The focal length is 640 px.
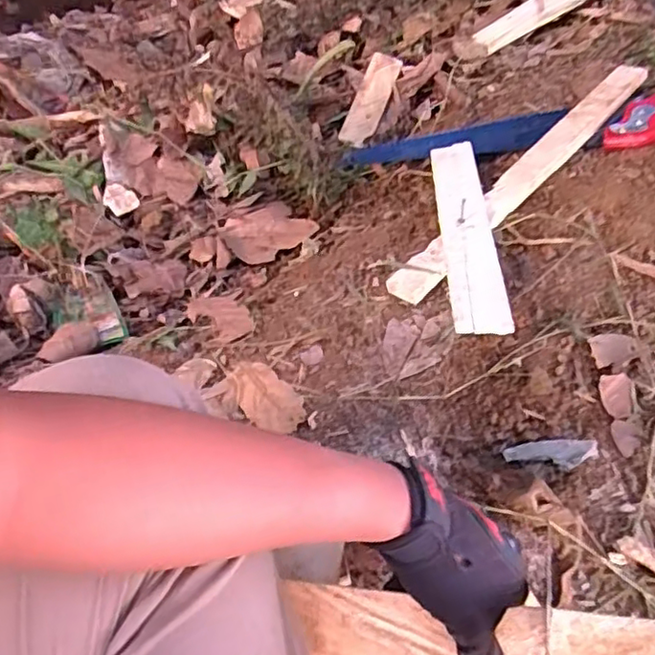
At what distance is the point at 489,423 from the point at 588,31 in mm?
755

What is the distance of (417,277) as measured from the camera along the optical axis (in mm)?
689

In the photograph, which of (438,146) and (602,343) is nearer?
(602,343)

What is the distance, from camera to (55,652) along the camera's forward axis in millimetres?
341

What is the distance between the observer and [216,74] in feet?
3.180

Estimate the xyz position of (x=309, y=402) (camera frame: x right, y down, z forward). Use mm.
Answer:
(-18, 76, 637)

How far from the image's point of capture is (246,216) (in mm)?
958

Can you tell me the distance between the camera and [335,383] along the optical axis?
64.7 centimetres

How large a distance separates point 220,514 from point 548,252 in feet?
1.695

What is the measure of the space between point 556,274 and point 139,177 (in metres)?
0.632

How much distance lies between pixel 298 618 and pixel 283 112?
69.7cm

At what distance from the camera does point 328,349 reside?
665 millimetres

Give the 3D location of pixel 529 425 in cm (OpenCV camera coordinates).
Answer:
(19.8, 9.7, 63.1)

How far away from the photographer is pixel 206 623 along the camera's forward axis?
36.5cm

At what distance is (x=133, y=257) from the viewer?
0.905m

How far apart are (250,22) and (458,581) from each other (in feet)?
3.786

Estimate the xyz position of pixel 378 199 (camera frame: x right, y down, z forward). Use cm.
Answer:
(7.2, -18.0, 91.2)

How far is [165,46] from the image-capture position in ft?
4.267

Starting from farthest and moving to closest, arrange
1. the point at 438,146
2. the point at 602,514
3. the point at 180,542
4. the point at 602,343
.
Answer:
the point at 438,146 → the point at 602,343 → the point at 602,514 → the point at 180,542

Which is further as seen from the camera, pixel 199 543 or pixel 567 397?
pixel 567 397

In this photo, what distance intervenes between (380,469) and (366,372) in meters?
0.257

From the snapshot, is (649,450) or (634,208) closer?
(649,450)

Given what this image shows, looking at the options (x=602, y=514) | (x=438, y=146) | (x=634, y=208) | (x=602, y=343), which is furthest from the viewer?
(x=438, y=146)
